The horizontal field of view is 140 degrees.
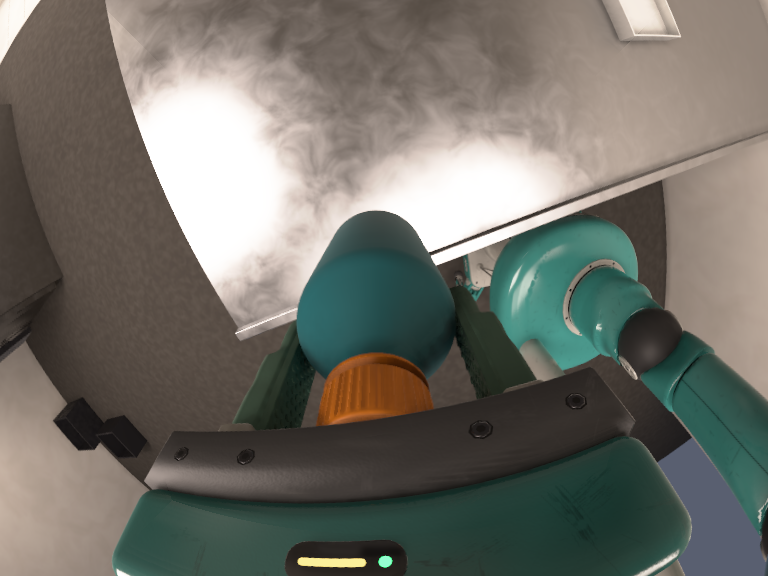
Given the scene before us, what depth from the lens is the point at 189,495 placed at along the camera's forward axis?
0.049m

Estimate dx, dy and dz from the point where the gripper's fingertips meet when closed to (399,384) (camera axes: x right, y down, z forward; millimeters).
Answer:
(5, 8, -77)

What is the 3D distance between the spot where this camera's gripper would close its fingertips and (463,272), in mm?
1319

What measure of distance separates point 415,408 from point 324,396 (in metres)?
0.027

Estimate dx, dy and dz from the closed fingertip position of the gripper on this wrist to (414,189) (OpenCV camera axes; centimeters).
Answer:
(4.6, -16.0, 29.2)

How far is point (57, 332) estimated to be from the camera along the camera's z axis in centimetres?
157.8

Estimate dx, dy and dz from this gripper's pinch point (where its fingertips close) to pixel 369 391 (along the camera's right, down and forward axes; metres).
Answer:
(-0.002, 0.008, -0.082)

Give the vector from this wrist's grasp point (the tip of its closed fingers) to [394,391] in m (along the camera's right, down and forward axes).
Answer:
(0.004, 0.008, -0.081)

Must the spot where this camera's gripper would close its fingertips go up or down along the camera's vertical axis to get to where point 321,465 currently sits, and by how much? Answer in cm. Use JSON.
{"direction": "down", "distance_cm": 1.9}

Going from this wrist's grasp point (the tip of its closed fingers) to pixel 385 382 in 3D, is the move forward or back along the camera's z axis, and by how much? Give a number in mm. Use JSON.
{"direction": "back", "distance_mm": 78}

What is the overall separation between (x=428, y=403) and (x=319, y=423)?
0.028m

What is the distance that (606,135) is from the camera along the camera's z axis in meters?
0.397

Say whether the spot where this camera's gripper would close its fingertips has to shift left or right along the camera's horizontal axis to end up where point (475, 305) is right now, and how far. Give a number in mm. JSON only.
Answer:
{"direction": "right", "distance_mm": 39}

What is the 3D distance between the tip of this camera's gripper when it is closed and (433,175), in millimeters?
344

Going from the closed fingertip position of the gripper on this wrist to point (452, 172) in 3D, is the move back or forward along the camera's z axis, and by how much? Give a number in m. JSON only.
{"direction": "forward", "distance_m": 0.282}

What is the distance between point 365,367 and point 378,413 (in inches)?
0.67

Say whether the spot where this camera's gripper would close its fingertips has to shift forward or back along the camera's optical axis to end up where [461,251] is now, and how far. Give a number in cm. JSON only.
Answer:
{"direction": "forward", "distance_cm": 31.2}

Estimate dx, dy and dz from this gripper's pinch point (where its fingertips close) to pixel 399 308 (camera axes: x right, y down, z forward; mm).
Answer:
(7, -9, -49)

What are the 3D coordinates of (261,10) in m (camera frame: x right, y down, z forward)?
(-0.187, -0.424, 0.321)

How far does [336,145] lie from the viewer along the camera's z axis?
41.7cm
